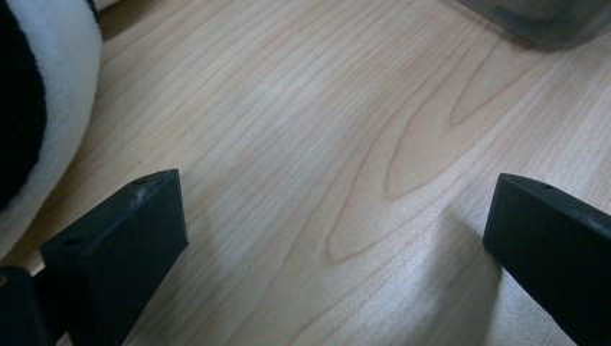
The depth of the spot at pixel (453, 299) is 0.089 metres.
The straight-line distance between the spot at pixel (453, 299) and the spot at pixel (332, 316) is 0.035 metres.
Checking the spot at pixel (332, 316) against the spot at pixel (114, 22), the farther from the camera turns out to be the spot at pixel (114, 22).
